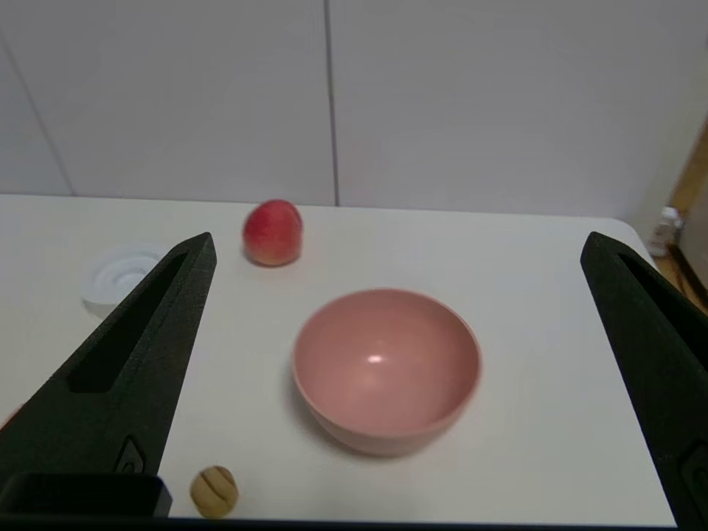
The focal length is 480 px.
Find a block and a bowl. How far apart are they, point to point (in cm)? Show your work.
Block: at (214, 491), depth ≈ 34.9 cm
Bowl: at (388, 368), depth ≈ 44.1 cm
Difference in the image plane ≈ 15.2 cm
Depth difference = 44.1 - 34.9 = 9.2 cm
Straight-line distance = √(difference in the image plane² + depth difference²) = √(15.2² + 9.2²) = 17.8 cm
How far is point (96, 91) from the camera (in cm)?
61.0
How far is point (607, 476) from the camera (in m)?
0.373
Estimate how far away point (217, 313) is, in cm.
52.3
